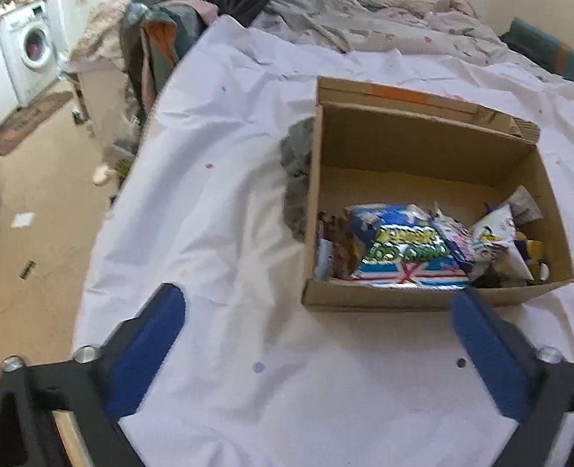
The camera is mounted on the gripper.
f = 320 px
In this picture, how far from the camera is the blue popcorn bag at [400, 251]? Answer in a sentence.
Judging by eye, the blue popcorn bag at [400, 251] is 23.9cm from the camera.
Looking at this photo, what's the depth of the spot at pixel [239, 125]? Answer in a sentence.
The distance from the camera to the spot at pixel [239, 125] is 49.8cm.
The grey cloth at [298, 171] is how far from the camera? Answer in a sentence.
The grey cloth at [298, 171] has a depth from the camera of 41.0cm.
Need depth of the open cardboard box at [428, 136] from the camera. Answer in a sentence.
In this image, the depth of the open cardboard box at [428, 136] is roughly 31.3cm.
